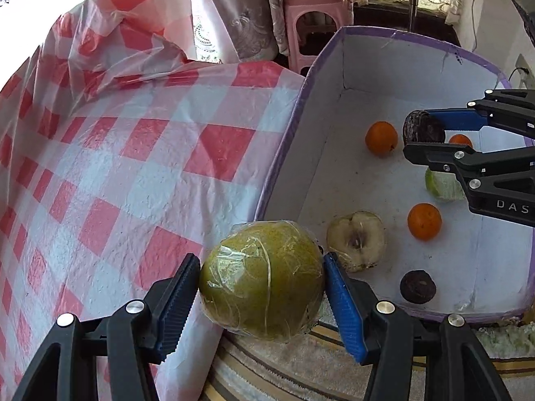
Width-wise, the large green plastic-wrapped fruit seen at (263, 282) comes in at 5.6 cm.
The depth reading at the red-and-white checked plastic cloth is 27.0 cm.
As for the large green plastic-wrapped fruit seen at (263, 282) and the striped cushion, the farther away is the striped cushion.
